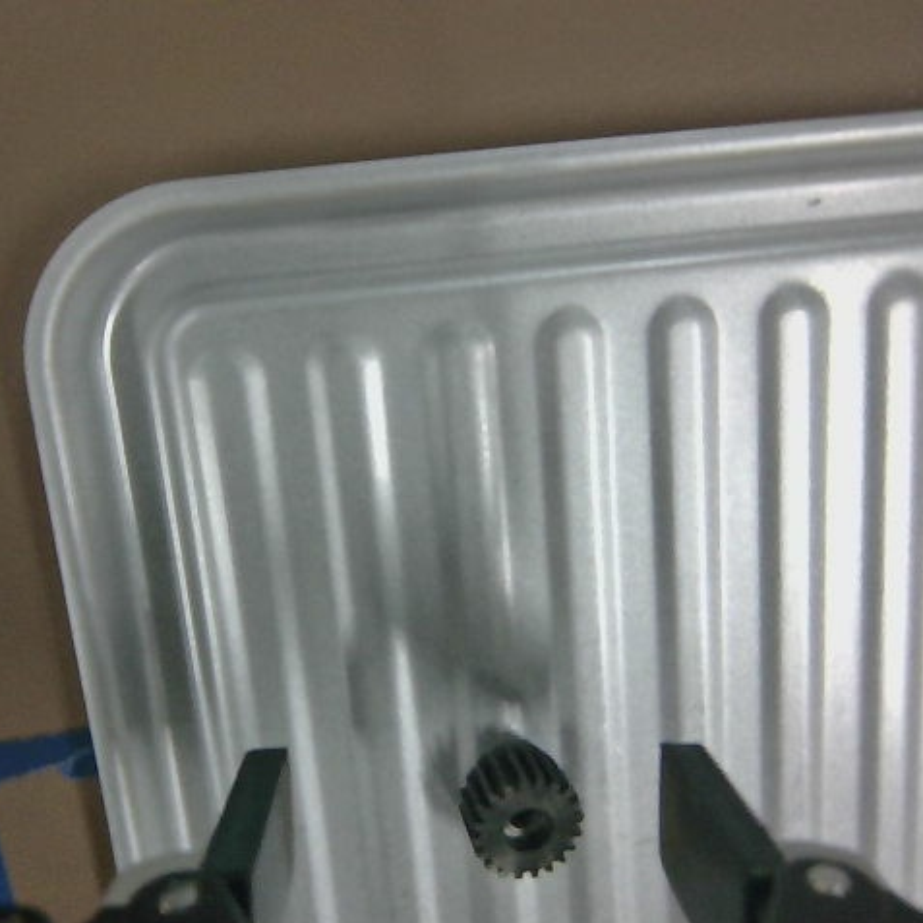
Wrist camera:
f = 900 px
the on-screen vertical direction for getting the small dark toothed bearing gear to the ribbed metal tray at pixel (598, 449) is up
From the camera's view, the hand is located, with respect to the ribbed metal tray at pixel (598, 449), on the left.
